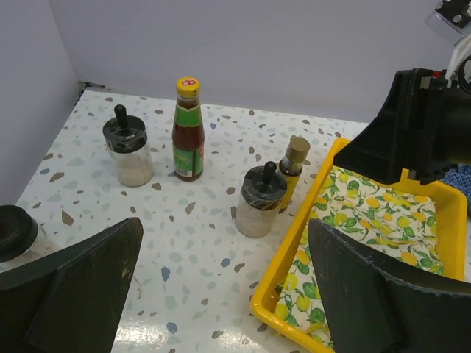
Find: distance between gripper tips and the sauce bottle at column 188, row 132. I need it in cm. The sauce bottle at column 188, row 132 is 30.8 cm away.
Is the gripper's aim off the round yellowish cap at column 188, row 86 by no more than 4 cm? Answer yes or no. No
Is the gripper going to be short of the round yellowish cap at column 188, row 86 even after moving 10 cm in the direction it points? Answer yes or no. Yes
